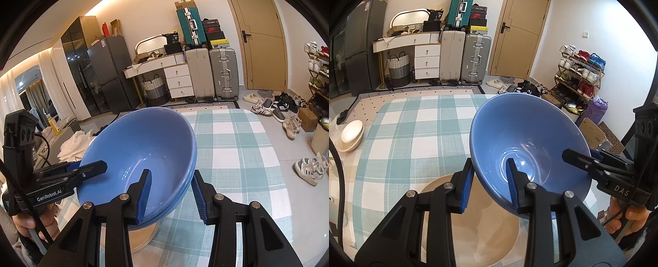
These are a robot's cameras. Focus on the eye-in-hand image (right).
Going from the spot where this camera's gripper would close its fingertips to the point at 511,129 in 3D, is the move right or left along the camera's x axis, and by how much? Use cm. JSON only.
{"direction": "right", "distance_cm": 3.4}

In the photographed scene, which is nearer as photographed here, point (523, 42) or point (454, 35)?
point (454, 35)

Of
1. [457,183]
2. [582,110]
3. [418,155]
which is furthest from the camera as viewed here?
[582,110]

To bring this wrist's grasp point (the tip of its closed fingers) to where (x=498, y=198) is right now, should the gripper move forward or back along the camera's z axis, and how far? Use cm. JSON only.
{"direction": "back", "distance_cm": 3.9}

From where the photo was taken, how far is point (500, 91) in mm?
2116

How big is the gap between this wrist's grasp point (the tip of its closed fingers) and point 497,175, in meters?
0.053

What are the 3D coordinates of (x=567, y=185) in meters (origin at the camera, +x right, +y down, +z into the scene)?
(0.119, 0.089, 0.154)

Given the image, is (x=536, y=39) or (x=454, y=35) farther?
(x=536, y=39)

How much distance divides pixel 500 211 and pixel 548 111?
270mm

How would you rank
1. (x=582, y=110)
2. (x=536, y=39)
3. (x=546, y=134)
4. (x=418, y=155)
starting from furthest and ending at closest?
(x=536, y=39)
(x=582, y=110)
(x=418, y=155)
(x=546, y=134)

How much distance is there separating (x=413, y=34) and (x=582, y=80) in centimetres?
265.9

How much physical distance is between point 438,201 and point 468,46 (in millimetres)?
2073

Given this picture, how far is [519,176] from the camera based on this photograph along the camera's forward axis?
94 mm

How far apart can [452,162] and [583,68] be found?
2045 mm

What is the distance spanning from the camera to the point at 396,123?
451mm

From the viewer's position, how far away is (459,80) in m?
2.063

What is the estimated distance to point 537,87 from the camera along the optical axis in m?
2.341

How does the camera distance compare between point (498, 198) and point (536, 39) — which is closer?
point (498, 198)

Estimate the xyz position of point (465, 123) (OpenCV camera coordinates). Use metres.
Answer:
(-0.110, -0.019, 0.542)

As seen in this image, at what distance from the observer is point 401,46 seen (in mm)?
1260

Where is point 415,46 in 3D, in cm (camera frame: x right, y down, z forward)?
(-114.0, -123.4, 137.4)

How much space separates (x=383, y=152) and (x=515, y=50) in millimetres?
2936

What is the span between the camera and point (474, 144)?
0.388 feet

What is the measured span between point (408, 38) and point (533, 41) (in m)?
2.563

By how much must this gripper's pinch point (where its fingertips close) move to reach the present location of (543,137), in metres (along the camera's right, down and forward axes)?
(0.095, -0.017, 0.081)

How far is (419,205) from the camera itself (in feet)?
0.209

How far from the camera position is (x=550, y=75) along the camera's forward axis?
7.835 feet
